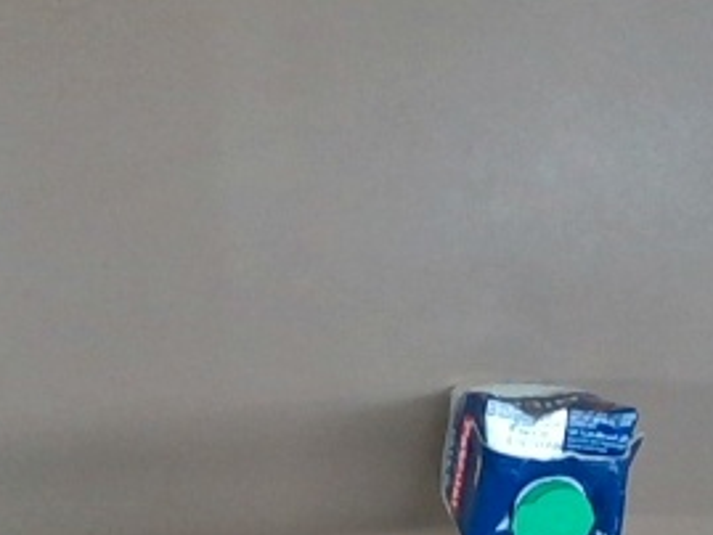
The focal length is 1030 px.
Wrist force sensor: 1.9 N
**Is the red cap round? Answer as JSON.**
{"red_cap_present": false, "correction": "The cap is green, not red.", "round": true}

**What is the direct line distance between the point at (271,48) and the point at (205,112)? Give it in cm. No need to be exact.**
6 cm

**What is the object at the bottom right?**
It is a drink carton.

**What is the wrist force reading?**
The wrist force sensor reads 1.9 N.

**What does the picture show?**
A blue drink carton with a green cap sits on a plain grey-brown surface, partly cut off by the bottom edge of the picture.

